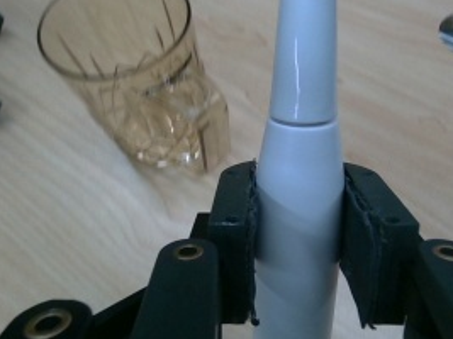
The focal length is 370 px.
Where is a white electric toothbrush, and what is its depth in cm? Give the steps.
Pixel: (301, 173)
Endpoints: (258, 169), (341, 169)
Apparent size = 341 - 258 = 83 px
Actual size ~ 2.0 cm
Distance = focal length * actual size / apparent size = 370 * 2.0 / 83 = 8.9 cm
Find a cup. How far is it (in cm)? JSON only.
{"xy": [116, 29], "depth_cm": 22.5}
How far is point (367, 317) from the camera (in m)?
0.079
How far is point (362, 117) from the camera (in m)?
0.271
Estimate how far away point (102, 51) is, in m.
0.231
